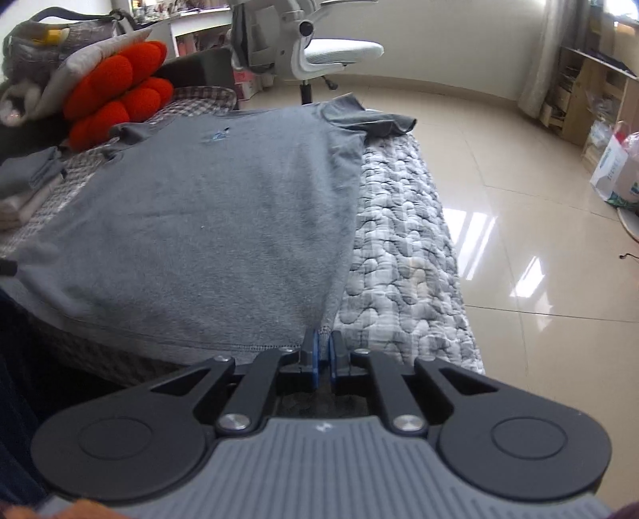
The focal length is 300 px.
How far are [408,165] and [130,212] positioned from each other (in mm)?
386

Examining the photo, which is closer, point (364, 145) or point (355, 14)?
point (364, 145)

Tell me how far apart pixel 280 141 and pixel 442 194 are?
806 mm

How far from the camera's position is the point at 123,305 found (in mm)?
228

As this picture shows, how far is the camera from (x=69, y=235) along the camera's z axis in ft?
1.05

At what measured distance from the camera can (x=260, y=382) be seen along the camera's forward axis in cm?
8.1

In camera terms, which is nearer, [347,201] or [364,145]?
[347,201]

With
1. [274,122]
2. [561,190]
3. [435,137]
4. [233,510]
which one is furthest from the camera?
[435,137]

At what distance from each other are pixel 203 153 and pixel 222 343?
0.36 metres

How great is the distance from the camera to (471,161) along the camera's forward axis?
121.1cm

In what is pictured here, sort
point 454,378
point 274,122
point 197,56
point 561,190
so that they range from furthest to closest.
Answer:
point 561,190, point 197,56, point 274,122, point 454,378

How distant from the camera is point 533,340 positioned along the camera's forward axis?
61.5 centimetres

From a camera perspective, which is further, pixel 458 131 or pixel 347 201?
pixel 458 131

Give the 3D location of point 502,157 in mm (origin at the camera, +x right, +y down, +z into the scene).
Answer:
(927, -552, 1249)

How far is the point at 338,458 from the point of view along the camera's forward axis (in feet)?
0.16

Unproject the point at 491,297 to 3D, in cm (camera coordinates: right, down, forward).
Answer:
(46.4, 8.9, 71.4)

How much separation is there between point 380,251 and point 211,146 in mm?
364

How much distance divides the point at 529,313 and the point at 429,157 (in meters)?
0.86

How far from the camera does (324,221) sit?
28.9 centimetres

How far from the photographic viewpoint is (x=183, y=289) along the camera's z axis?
23.9 centimetres

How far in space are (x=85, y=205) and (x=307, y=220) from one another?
0.40 metres

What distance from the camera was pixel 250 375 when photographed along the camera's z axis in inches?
3.34

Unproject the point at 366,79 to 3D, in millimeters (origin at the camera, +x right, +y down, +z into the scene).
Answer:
(349, -1443, 1979)
